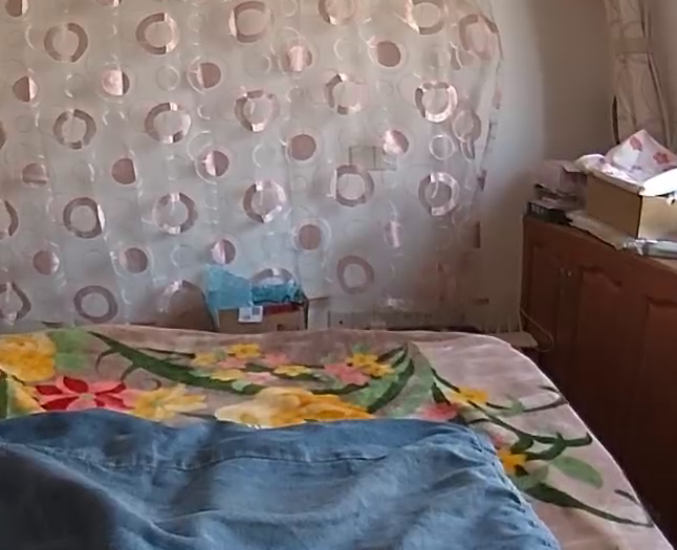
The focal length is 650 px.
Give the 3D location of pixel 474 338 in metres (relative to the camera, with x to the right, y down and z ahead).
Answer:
(0.333, 0.145, 1.596)

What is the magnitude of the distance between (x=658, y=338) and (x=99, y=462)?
4.893 ft

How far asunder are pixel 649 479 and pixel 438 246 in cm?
103.3

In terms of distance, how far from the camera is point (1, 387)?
1103 mm

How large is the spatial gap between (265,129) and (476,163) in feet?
2.311

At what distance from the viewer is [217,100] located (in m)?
2.119

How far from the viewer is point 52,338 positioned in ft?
4.613

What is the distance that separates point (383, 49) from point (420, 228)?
607 millimetres

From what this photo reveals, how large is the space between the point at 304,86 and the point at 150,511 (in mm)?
1960

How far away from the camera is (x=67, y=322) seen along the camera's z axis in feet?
7.052

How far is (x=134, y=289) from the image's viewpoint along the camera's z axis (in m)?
2.166

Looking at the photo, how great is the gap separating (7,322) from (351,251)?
4.005ft

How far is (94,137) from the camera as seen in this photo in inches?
81.79

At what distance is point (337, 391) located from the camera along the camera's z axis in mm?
1229

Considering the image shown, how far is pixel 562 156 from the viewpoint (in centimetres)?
223.5

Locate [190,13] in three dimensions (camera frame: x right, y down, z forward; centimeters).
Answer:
(-44.1, -88.5, 206.0)

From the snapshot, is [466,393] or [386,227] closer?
[466,393]

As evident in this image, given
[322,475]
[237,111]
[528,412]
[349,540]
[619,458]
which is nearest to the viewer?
[349,540]

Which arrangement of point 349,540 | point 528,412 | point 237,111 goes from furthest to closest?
point 237,111
point 528,412
point 349,540

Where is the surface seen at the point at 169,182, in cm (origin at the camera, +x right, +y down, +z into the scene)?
(-54.4, -31.2, 213.5)

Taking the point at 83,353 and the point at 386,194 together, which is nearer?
the point at 83,353

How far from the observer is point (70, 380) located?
1.198 m
